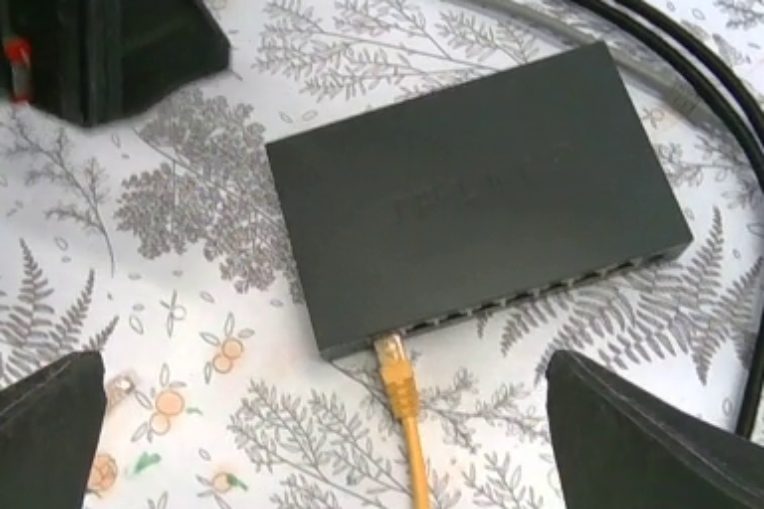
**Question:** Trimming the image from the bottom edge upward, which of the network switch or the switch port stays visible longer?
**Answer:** the network switch

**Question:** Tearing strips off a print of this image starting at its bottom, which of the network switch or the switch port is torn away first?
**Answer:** the switch port

